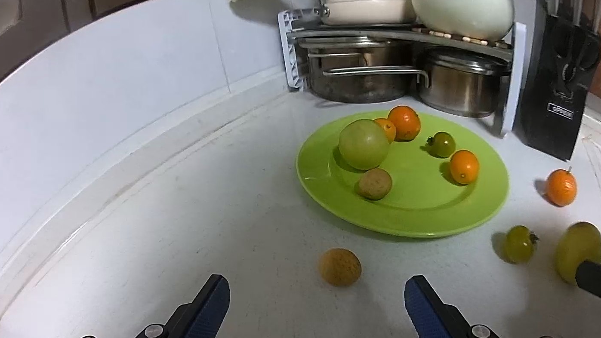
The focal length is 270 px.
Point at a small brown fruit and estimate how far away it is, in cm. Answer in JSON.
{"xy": [339, 266], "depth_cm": 16.7}
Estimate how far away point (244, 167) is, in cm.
30.9
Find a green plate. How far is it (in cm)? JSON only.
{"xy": [405, 213], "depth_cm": 20.5}
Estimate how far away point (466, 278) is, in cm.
16.7
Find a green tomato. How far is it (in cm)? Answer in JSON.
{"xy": [518, 243], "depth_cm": 15.5}
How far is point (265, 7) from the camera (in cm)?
37.9
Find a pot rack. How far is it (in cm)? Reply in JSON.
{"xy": [404, 35], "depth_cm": 29.5}
